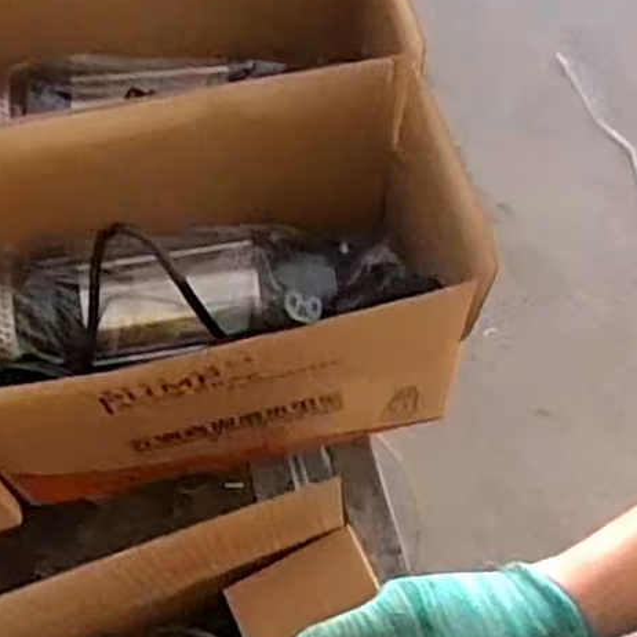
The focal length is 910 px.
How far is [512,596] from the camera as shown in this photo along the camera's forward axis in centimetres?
43.3

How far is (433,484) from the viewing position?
4.528ft

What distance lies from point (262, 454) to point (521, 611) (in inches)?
12.06

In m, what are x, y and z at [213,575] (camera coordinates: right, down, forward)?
(-0.064, 0.156, 0.542)

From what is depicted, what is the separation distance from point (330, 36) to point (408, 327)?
35.2cm

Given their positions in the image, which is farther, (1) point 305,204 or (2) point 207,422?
(1) point 305,204

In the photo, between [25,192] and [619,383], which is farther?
[619,383]

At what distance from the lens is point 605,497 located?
1347 millimetres

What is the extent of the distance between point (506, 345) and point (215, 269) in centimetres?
99.2

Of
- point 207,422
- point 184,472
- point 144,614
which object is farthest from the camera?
point 184,472

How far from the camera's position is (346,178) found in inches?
27.80

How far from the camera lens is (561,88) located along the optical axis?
183.3 centimetres

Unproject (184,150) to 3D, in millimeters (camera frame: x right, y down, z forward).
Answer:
(-93, -115, 644)

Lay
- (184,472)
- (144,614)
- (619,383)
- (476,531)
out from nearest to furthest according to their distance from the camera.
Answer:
(144,614)
(184,472)
(476,531)
(619,383)

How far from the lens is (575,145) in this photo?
177.8 centimetres

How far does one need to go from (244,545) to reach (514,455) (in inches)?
38.31

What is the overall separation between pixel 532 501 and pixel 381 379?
0.818m

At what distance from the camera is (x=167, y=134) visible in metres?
0.628

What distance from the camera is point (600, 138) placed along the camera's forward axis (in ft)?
5.887

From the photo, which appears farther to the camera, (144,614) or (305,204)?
(305,204)

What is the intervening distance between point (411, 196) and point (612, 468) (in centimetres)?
80.9

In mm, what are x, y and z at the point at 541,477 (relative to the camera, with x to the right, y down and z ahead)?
(340, 244, 1377)

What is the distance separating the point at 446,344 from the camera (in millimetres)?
607
